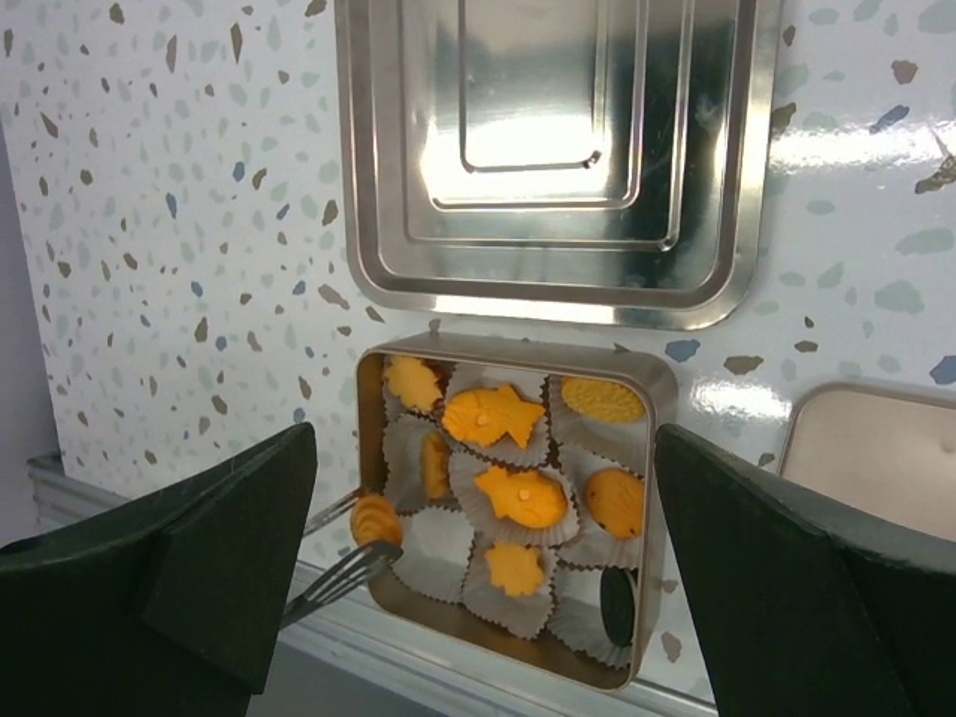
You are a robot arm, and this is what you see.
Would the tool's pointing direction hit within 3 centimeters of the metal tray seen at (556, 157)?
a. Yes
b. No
b
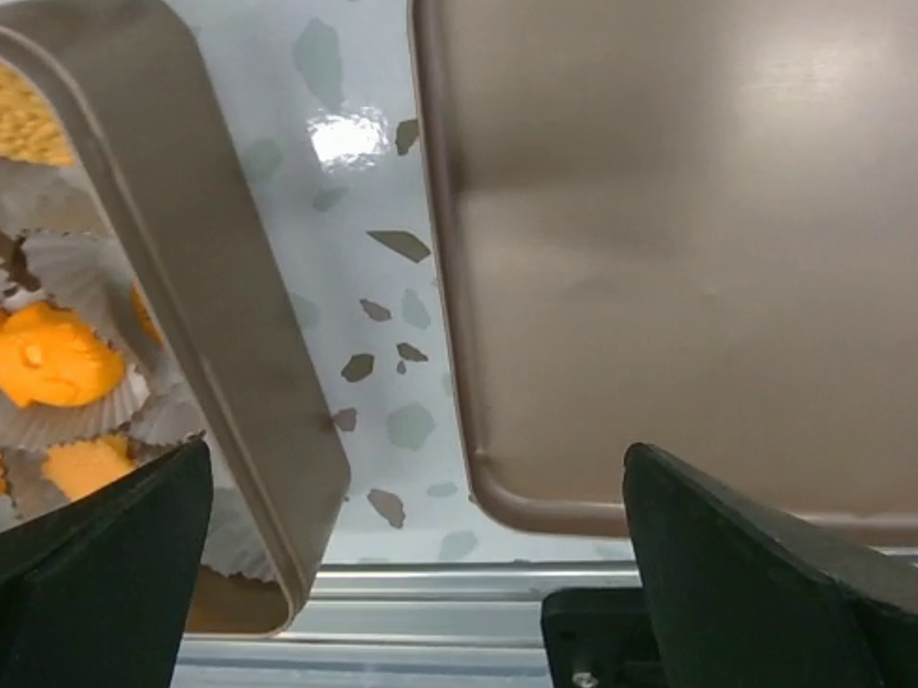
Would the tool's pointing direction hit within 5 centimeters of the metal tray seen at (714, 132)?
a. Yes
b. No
b
